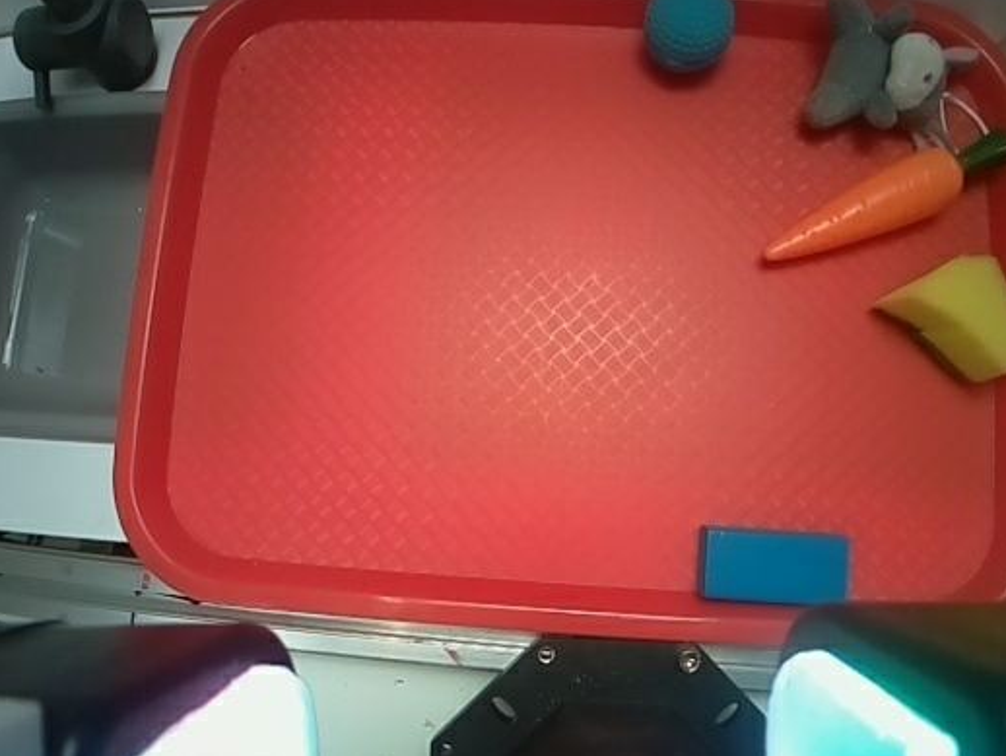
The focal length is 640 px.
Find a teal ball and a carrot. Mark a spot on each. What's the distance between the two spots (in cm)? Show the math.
Teal ball: pixel (692, 20), depth ≈ 26.4 cm
Carrot: pixel (876, 203), depth ≈ 26.6 cm
Gap across the image ≈ 11.1 cm
Depth gap = 26.6 - 26.4 = 0.2 cm
Distance = √(gap across the image² + depth gap²) = √(11.1² + 0.2²) = 11.1 cm
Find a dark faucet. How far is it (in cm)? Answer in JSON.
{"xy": [65, 28], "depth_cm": 27.1}
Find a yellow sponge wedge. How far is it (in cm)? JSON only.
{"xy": [968, 319], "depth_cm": 24.9}
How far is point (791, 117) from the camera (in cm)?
28.6
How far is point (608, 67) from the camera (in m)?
0.291
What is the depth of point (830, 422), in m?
0.273
